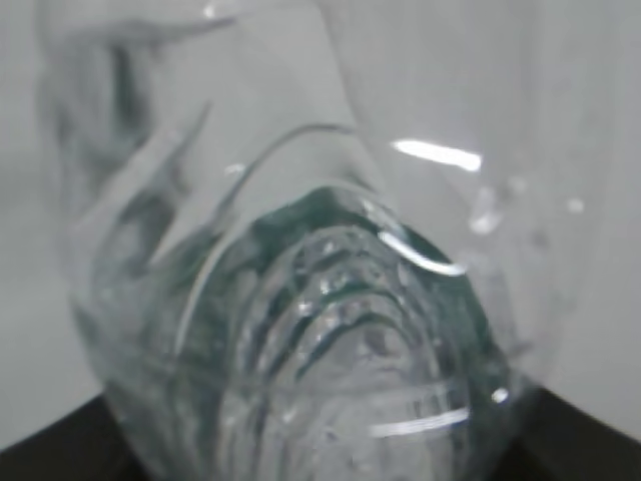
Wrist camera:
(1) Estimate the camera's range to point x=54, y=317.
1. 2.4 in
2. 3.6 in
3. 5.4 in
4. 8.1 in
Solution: 4
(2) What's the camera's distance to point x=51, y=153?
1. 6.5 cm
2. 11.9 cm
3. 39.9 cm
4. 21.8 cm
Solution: 4
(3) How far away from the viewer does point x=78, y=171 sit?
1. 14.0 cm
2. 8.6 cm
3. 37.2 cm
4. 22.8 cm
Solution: 4
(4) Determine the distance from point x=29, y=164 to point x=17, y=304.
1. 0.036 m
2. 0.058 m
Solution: 2
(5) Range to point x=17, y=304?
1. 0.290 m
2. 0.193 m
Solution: 2
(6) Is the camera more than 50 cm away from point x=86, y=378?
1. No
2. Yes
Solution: 1
